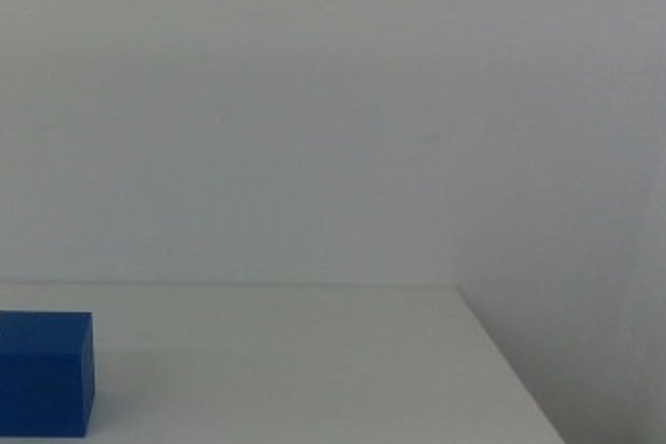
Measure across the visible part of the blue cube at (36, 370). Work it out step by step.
Actual size ≈ 6.7 cm
Endpoints: (36, 313), (36, 437)
Size in the image = 437 − 313 = 124 px
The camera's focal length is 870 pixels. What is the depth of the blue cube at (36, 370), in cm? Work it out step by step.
Distance from the camera = focal length × actual size ÷ size in the image = 870 × 6.7 ÷ 124 = 47.0 cm
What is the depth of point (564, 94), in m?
0.621
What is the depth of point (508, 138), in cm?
63.3
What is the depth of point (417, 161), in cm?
63.8
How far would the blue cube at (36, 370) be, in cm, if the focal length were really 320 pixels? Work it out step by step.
Distance from the camera = focal length × actual size ÷ size in the image = 320 × 6.7 ÷ 124 = 17.3 cm
